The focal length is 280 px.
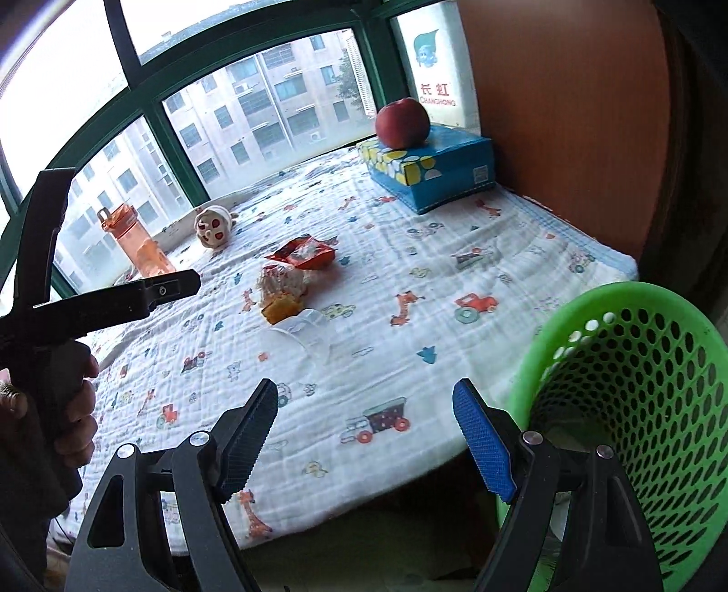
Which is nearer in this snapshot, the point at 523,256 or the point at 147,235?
the point at 523,256

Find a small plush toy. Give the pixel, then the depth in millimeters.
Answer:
(214, 226), 504 millimeters

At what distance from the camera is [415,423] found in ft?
0.656

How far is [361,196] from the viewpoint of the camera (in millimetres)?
492

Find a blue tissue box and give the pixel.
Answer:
(428, 169)

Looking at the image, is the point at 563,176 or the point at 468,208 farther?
the point at 468,208

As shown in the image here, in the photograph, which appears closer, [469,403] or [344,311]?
[469,403]

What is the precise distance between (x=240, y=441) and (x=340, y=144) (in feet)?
2.830

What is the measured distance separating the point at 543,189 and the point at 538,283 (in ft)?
0.571

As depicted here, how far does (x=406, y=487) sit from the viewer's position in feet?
0.572

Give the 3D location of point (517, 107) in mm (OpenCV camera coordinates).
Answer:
(209, -275, 263)

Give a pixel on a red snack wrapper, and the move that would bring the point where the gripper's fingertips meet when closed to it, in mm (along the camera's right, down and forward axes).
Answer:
(304, 253), offset (-79, -111, 230)

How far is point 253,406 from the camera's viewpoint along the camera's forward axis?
93 mm

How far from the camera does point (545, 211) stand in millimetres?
323

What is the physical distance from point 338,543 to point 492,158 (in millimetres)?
566

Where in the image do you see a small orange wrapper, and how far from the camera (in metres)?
(279,308), 0.306 metres

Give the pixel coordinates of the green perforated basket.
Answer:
(637,410)

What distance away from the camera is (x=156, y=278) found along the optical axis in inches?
5.44

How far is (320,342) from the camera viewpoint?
11.36 inches

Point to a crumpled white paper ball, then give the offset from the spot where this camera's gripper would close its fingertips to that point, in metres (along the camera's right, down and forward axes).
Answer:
[283, 282], offset (-0.095, -0.070, 0.190)

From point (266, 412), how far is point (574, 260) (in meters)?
0.332

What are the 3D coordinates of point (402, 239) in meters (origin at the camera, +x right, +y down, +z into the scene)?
(0.052, -0.095, 0.366)

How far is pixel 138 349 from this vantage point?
1.283ft
